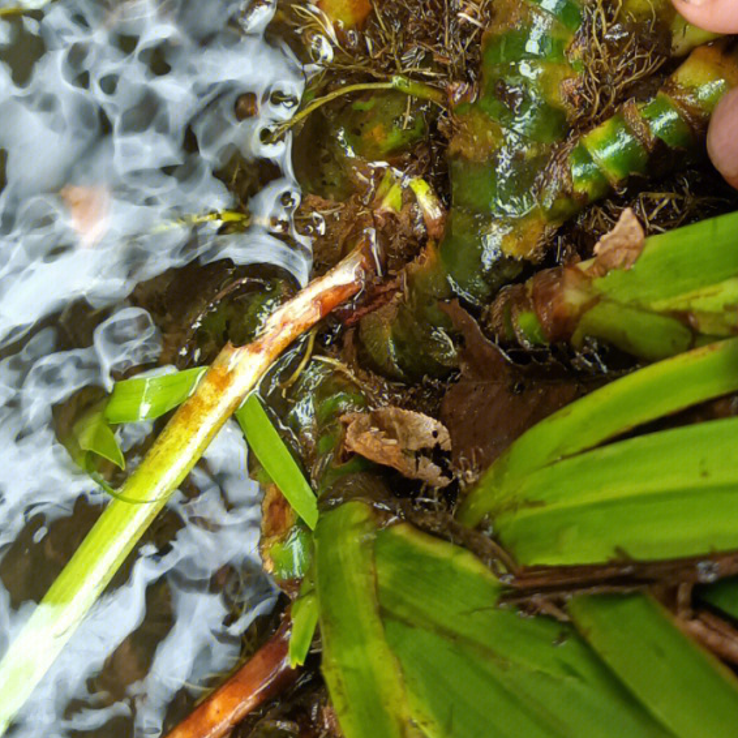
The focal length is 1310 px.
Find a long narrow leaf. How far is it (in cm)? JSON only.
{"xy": [613, 416], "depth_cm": 15.4}
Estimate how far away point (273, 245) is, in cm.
21.6
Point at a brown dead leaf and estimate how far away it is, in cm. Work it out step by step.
Location: (493, 397)
Edge pixels: (475, 320), (484, 468)
Span in the image = sqrt((484 - 475)^2 + (468 - 320)^2) = 148 px
Physical span: about 2.1 cm
Depth = focal length * physical span / span in the image = 1310 * 2.1 / 148 = 18.6 cm
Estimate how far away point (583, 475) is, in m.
0.15
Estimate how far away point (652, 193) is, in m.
0.19
